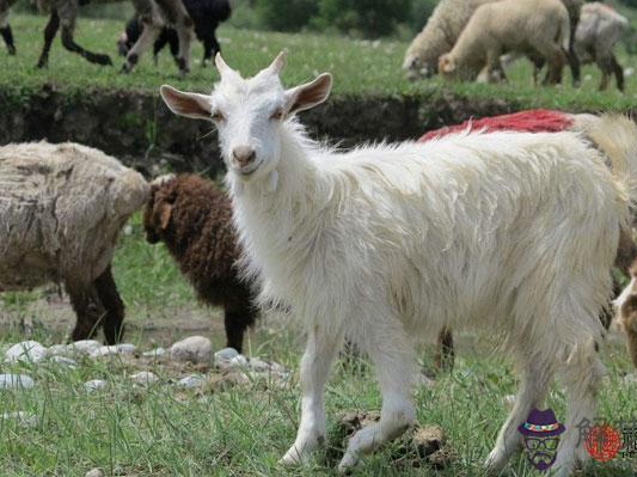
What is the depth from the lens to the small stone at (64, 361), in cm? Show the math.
Opposite edges: (50, 357), (76, 365)
Real size across the line of sight ≈ 13.4 cm
Apparent size = sqrt((76 - 50)^2 + (365 - 357)^2) = 27 px
Focal length ≈ 1920 px
Distance = focal length * real size / apparent size = 1920 * 13.4 / 27 = 952.9 cm
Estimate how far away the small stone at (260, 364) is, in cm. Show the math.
Opposite edges: (249, 363), (270, 366)
Real size across the line of sight ≈ 11.3 cm
Apparent size = sqrt((270 - 249)^2 + (366 - 363)^2) = 21 px
Distance = focal length * real size / apparent size = 1920 * 11.3 / 21 = 1033.1 cm
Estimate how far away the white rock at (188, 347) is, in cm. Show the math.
Opposite edges: (168, 348), (212, 348)
Real size across the line of sight ≈ 23.9 cm
Apparent size = 212 - 168 = 44 px
Distance = focal length * real size / apparent size = 1920 * 23.9 / 44 = 1042.9 cm
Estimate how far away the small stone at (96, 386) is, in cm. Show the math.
Opposite edges: (84, 386), (106, 382)
Real size across the line of sight ≈ 10.1 cm
Apparent size = sqrt((106 - 84)^2 + (386 - 382)^2) = 22 px
Distance = focal length * real size / apparent size = 1920 * 10.1 / 22 = 881.5 cm
